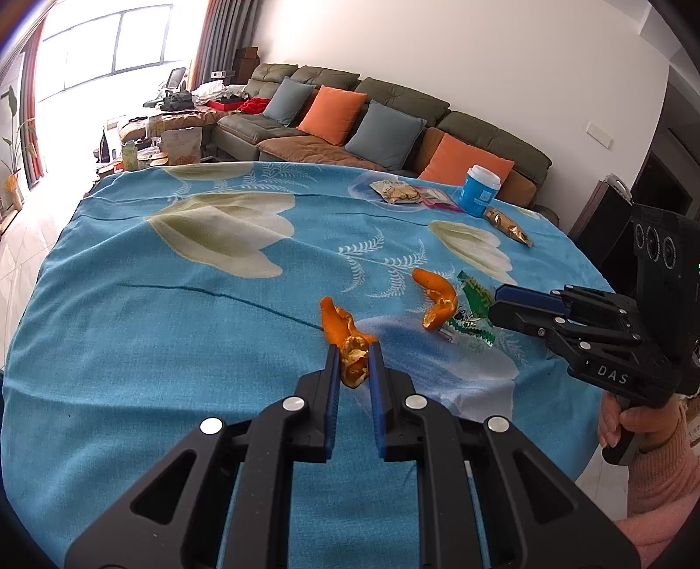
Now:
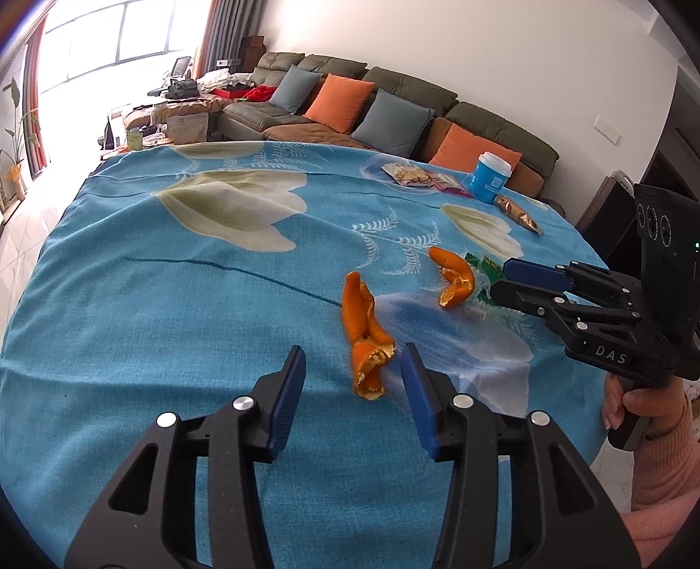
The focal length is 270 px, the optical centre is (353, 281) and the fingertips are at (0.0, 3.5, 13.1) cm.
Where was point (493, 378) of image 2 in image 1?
[476, 397]
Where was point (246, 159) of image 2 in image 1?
[236, 180]
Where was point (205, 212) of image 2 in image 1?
[196, 239]
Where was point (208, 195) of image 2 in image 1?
[198, 221]
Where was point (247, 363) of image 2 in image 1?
[236, 387]
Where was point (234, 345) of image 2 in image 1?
[224, 371]
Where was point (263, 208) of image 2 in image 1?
[251, 233]
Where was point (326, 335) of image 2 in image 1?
[311, 359]
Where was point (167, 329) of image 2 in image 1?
[161, 355]
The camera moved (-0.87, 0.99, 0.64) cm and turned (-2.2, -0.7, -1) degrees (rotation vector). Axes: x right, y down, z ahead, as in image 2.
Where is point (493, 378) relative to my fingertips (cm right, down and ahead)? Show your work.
In image 1: (476, 397)
Lens distortion: too large to triangulate
Depth by eye ≈ 15.1 cm
Right of the camera ≈ 9.2 cm
Down from the camera ≈ 6.3 cm
From the fingertips = (right, down, depth) - fingertips = (9.2, 6.3, 15.1) - (0.0, 3.5, 13.1) = (9.2, 2.8, 2.0) cm
Would the fingertips close on that exact spot? no
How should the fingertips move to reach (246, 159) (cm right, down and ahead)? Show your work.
In image 1: (236, 180)
Lens distortion: too large to triangulate
Depth by eye ≈ 27.6 cm
Right of the camera ≈ -12.6 cm
Down from the camera ≈ -14.5 cm
From the fingertips = (right, down, depth) - fingertips = (-12.6, -14.5, 27.6) - (0.0, 3.5, 13.1) = (-12.6, -18.0, 14.5) cm
Would the fingertips close on that exact spot? no
